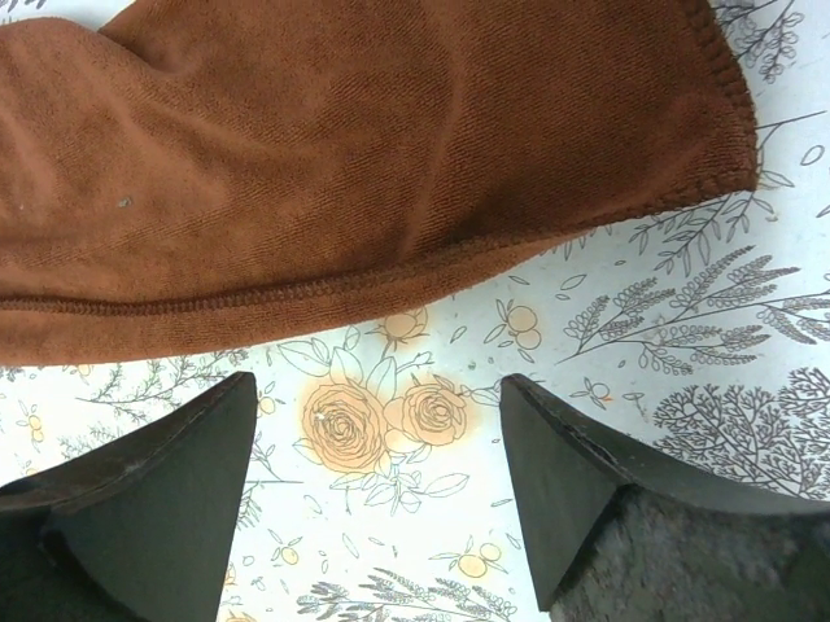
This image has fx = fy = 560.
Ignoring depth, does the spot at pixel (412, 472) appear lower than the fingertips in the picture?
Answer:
yes
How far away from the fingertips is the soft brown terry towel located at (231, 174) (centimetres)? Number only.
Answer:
11.6
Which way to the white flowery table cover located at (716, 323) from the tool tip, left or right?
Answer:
right
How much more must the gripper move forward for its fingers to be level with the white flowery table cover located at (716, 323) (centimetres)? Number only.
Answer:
3.1
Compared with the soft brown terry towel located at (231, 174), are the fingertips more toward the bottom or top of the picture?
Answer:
bottom
